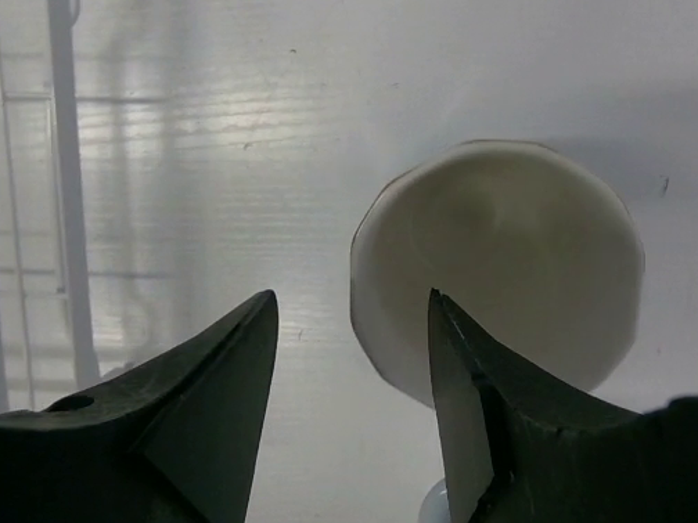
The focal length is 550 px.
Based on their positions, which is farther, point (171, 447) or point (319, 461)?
point (319, 461)

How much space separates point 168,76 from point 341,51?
0.270ft

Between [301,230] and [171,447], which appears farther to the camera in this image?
[301,230]

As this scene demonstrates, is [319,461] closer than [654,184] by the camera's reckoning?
No

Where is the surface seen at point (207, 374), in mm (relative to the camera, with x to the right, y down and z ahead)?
(-24, 19, 92)

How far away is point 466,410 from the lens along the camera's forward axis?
8.7cm

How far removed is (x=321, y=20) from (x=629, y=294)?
17.4 cm

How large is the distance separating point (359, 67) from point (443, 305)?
6.02 inches

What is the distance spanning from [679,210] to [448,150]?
0.113 metres

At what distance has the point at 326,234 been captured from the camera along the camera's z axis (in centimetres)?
26.5

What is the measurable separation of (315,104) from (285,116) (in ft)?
0.049

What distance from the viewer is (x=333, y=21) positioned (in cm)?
24.1

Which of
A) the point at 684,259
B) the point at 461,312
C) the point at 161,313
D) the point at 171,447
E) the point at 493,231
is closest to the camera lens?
the point at 171,447

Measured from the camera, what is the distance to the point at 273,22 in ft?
0.799

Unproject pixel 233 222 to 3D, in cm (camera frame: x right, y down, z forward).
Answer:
(-5.6, -1.9, 26.8)

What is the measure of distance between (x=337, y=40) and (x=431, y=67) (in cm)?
4.4

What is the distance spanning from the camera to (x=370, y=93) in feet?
0.810

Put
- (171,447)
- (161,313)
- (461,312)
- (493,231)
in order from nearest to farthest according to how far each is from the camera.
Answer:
(171,447) → (461,312) → (493,231) → (161,313)

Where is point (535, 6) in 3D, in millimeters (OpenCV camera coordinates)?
(82, -113, 232)

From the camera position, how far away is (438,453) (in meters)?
0.288

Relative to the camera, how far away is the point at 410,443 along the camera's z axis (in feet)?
0.944

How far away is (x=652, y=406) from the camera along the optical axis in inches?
10.68

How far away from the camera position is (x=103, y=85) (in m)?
0.257
